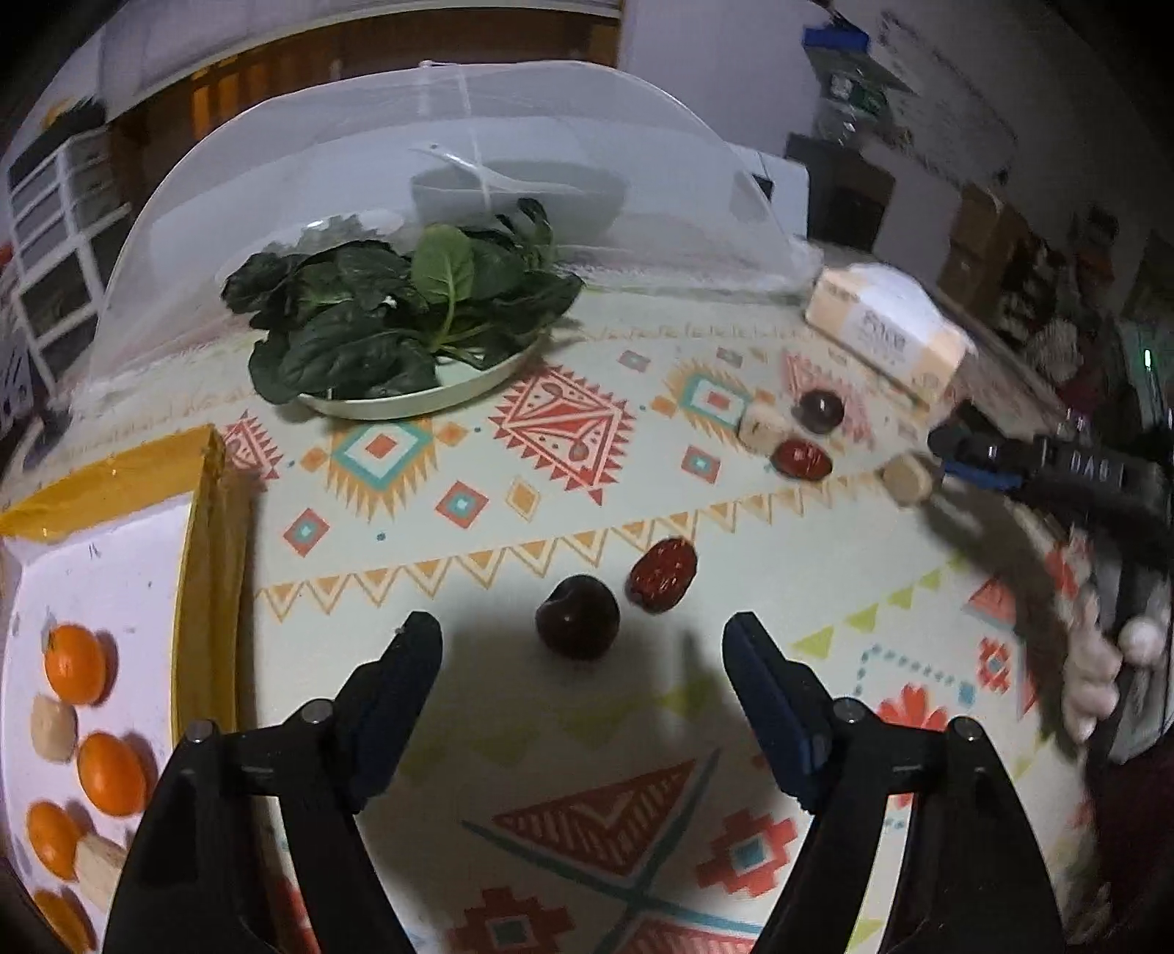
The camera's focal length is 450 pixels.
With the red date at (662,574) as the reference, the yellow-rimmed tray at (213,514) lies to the left in the picture.
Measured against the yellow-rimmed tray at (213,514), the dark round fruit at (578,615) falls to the right in the image.
